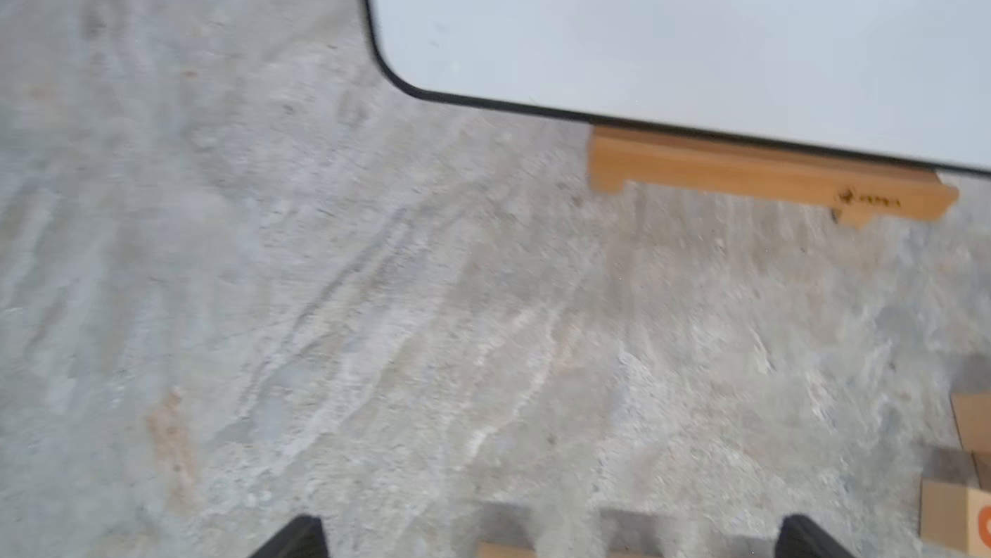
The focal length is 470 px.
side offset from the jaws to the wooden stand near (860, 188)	right 16 centimetres
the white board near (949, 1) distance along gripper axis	16 centimetres
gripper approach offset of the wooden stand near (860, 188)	17 centimetres
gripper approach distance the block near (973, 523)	9 centimetres
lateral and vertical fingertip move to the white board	right 17 centimetres / up 9 centimetres
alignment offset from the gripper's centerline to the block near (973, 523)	right 21 centimetres / down 12 centimetres
